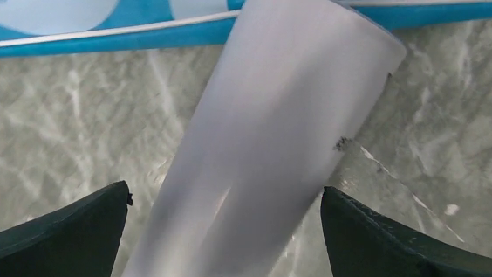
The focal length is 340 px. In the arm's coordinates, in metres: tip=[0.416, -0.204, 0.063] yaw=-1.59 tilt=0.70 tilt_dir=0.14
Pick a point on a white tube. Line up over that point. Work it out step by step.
White tube: pixel (304, 65)
Spot straight below the gripper: (223, 193)
Offset right in the image ≈ 0.032 m
Offset up in the image ≈ 0.053 m
Image right, in the arm's axes = (cos(yaw), sin(yaw)) = (cos(-1.59), sin(-1.59)) = (-0.019, -1.000)
Image up, in the arm's axes = (-sin(yaw), cos(yaw)) = (1.000, -0.019)
Move = offset right × image right + offset up × image up = 0.032 × (-0.019, -1.000) + 0.053 × (1.000, -0.019) = (0.052, -0.033) m
Goal = tip + move = (0.416, -0.204) + (0.052, -0.033) = (0.468, -0.237) m
Length of the move = √(0.052² + (-0.033)²) = 0.062 m
Lined up before the move (within 0.02 m)? 0.062 ≥ 0.02, so no
